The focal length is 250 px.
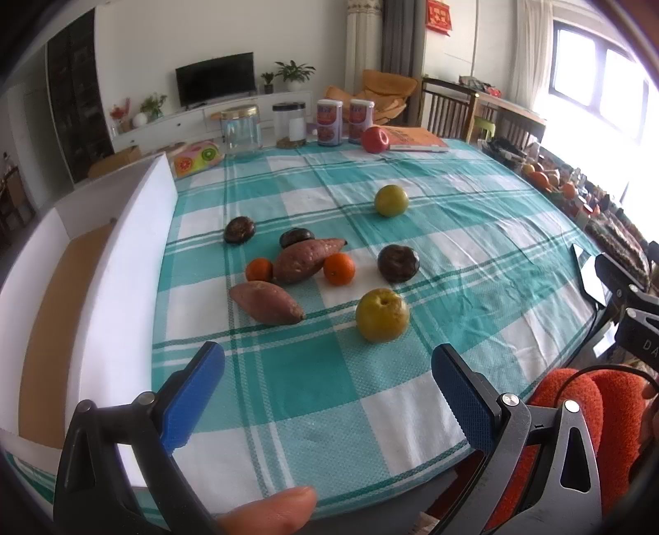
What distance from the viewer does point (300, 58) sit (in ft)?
6.734

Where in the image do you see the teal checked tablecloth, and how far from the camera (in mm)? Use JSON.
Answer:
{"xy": [313, 371], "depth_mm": 213}

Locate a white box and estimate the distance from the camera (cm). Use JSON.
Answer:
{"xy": [120, 264], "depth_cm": 18.4}

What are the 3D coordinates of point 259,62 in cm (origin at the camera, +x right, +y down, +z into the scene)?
(-71.6, -225.1, 196.4)

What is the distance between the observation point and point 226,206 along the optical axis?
39.4 cm

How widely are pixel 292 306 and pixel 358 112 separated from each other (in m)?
0.555

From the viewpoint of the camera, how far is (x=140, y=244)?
0.240 metres

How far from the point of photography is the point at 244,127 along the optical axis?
0.498m

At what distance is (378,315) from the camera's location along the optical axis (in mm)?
207

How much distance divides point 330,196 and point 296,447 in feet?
1.192

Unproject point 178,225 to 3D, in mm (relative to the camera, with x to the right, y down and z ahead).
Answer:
(-240, -77, 360)

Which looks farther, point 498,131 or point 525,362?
point 498,131

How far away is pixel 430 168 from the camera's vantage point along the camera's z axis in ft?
1.705

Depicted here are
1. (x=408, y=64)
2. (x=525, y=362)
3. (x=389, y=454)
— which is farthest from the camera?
(x=408, y=64)

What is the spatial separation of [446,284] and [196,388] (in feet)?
0.916

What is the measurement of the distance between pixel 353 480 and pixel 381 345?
12.9cm

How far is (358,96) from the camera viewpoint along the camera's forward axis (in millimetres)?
1954

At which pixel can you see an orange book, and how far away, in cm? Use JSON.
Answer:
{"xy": [416, 138], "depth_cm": 61.2}

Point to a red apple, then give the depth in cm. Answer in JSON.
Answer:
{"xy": [375, 140], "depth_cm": 53.1}

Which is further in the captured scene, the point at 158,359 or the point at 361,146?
the point at 361,146

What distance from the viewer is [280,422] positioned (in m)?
0.179
